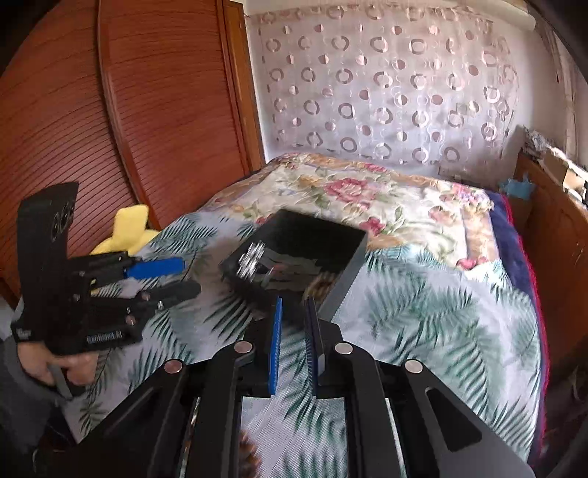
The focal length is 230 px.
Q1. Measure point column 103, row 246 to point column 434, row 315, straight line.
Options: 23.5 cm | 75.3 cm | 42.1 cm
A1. 75.3 cm

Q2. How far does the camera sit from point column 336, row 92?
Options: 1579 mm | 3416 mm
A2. 1579 mm

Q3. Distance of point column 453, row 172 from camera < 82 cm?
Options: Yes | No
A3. No

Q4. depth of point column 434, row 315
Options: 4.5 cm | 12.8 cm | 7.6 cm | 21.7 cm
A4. 21.7 cm

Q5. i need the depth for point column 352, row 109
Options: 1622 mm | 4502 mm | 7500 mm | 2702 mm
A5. 1622 mm

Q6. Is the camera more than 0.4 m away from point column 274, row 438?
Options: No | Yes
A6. No

